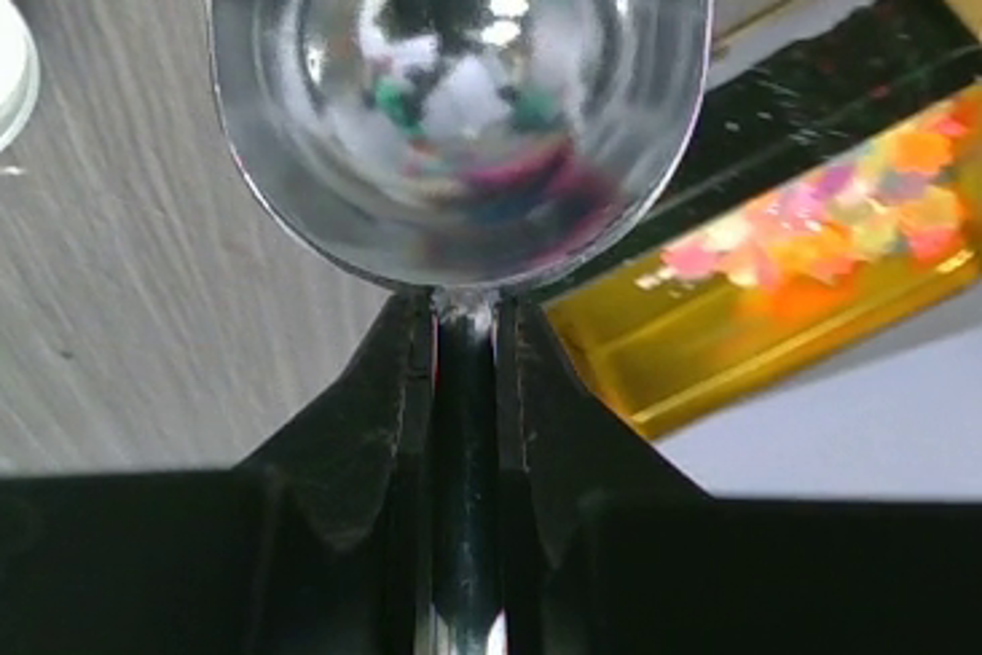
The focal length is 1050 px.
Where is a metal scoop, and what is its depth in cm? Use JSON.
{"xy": [454, 130], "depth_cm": 13.4}
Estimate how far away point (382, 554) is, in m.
0.066
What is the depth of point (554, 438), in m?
0.086
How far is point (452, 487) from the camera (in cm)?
10.2
